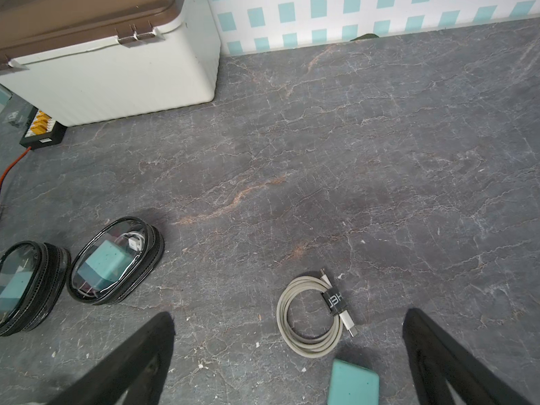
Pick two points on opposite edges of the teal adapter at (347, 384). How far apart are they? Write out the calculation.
True size ~ 4.3 cm
Edge pixels: (329, 384), (379, 386)
Apparent size = sqrt((379 - 329)**2 + (386 - 384)**2) = 50 px
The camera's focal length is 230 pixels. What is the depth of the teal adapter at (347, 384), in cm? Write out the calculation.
Distance = focal length * true size / apparent size = 230 * 4.3 / 50 = 19.8 cm
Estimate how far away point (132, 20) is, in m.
0.293
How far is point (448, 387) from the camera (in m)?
0.080
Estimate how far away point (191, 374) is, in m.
0.245
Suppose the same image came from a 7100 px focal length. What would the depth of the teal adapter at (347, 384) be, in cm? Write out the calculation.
Distance = focal length * true size / apparent size = 7100 * 4.3 / 50 = 610.6 cm
